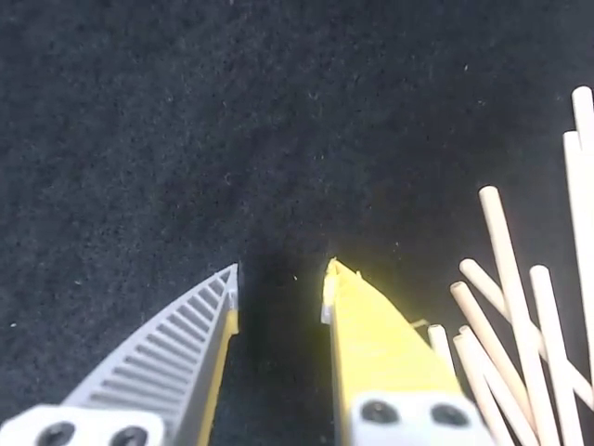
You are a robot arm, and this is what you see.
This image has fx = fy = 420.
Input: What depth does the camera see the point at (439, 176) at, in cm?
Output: 14.5
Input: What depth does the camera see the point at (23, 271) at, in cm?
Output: 13.2
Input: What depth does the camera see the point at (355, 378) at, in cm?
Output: 8.5
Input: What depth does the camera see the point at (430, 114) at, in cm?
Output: 14.5
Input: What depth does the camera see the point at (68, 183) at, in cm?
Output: 13.4
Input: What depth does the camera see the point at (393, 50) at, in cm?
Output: 14.4
